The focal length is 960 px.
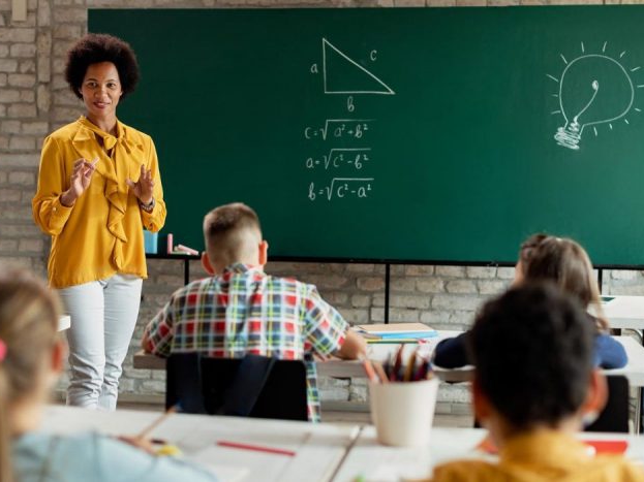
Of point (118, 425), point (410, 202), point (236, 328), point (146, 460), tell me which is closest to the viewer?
point (146, 460)

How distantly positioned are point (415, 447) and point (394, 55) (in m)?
3.58

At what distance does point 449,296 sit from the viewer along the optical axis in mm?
5512

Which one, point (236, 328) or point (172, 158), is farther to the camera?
point (172, 158)

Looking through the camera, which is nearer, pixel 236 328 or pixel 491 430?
pixel 491 430

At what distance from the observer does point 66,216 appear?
371 cm

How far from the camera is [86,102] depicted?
3.98 meters

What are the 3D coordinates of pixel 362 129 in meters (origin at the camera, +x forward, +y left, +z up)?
(5.23, -0.22, 0.61)

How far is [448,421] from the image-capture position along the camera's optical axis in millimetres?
5313

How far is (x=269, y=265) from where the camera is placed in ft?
18.3

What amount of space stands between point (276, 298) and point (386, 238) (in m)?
2.75

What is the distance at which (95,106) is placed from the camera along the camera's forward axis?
12.8 ft

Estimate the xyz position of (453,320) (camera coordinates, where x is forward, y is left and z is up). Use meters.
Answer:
(5.54, -0.76, -0.46)

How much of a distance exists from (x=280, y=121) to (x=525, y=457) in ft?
13.4

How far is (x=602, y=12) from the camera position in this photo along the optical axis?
16.7 feet

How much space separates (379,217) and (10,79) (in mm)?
2363

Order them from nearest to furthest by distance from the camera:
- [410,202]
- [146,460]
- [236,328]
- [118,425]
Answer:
[146,460]
[118,425]
[236,328]
[410,202]

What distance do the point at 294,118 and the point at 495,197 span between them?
3.87ft

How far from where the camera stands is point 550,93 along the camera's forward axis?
512 centimetres

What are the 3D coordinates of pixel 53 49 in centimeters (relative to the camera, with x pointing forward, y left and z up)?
(564, 158, 113)

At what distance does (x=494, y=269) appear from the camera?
5.50 m

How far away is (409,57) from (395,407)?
356 centimetres

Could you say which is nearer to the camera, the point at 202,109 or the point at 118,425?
the point at 118,425
